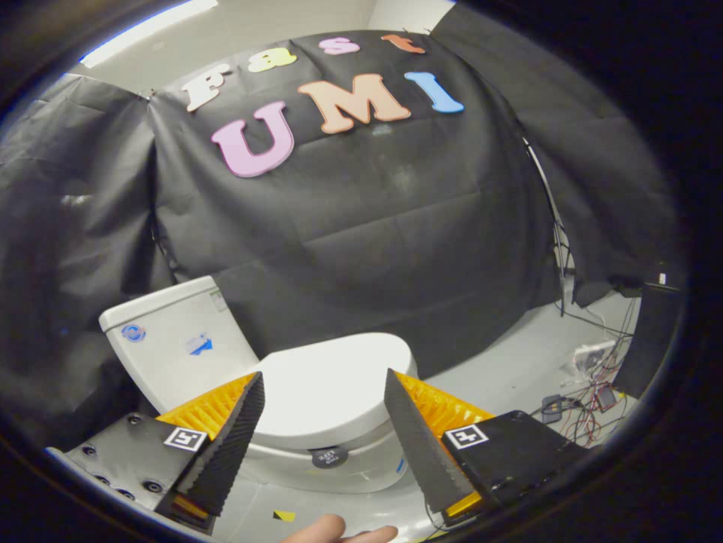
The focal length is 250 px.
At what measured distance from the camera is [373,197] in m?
0.75

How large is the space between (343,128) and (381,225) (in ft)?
1.32

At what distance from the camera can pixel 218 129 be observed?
68.3 centimetres

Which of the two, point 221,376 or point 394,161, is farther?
point 394,161

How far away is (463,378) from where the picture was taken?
29.75 inches

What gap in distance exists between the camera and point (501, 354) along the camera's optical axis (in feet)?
2.61

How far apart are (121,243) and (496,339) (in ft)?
4.81

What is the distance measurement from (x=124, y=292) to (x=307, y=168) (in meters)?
0.73

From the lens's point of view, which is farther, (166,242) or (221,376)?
(166,242)

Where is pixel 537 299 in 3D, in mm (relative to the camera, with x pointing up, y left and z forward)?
(-127, -777, 875)

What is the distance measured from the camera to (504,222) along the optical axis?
787 millimetres

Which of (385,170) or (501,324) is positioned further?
(501,324)

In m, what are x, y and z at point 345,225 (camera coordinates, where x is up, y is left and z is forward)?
(0.165, 0.048, 0.753)

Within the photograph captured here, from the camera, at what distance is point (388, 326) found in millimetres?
807

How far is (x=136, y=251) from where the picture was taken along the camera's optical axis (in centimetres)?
56.3

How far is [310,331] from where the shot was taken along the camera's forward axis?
796 mm

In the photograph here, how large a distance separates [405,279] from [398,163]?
436 millimetres
